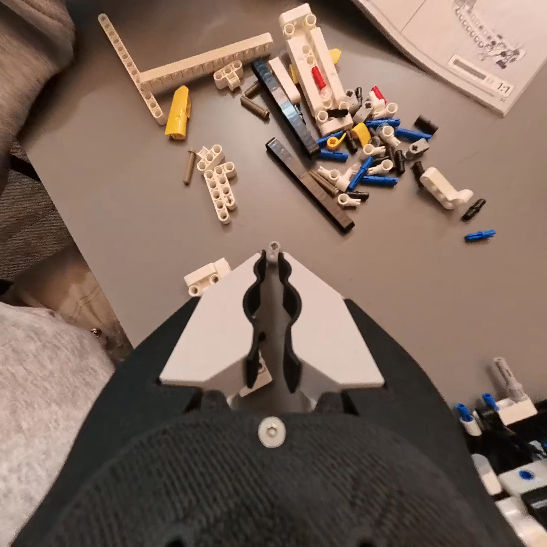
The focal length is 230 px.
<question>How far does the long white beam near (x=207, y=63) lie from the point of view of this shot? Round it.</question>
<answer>The long white beam near (x=207, y=63) is at a depth of 17 centimetres.</answer>
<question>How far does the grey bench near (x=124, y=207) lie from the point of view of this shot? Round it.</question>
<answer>The grey bench near (x=124, y=207) is at a depth of 17 centimetres.</answer>
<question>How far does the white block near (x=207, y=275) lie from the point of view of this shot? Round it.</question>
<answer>The white block near (x=207, y=275) is at a depth of 16 centimetres.</answer>
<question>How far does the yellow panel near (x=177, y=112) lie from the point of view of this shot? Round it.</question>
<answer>The yellow panel near (x=177, y=112) is at a depth of 17 centimetres.</answer>
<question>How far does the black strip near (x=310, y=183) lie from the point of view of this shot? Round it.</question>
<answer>The black strip near (x=310, y=183) is at a depth of 16 centimetres.</answer>
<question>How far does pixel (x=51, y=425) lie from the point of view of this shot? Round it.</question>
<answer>Pixel (x=51, y=425) is at a depth of 15 centimetres.</answer>
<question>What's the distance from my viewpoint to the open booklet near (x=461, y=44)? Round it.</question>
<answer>The distance from the camera to the open booklet near (x=461, y=44) comes out to 17 centimetres.</answer>
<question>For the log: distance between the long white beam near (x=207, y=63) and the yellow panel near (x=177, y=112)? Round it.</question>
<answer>A string stretched from the long white beam near (x=207, y=63) to the yellow panel near (x=177, y=112) would measure 4 centimetres.</answer>
